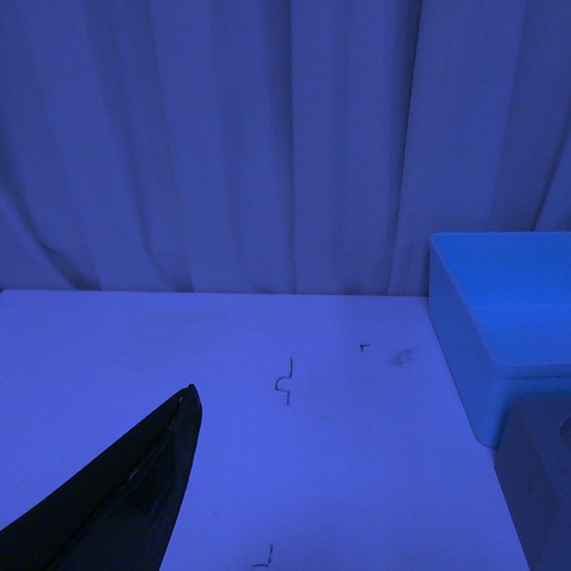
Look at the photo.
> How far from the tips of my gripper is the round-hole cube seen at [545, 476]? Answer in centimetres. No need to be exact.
Approximately 25 cm.
